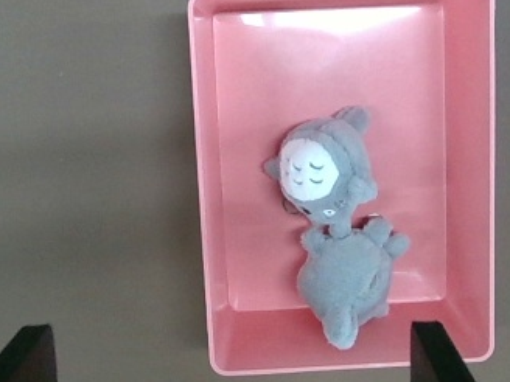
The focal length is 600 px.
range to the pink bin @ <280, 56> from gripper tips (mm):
425
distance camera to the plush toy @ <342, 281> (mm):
533
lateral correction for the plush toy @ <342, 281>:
right
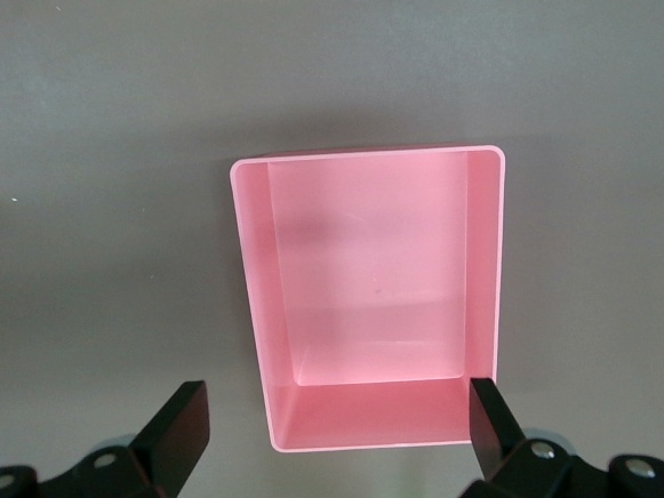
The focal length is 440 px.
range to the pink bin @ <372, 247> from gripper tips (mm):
352
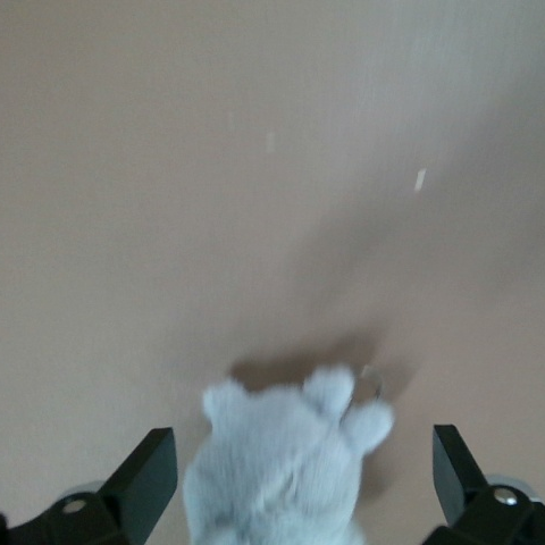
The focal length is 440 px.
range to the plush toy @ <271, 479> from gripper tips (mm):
38
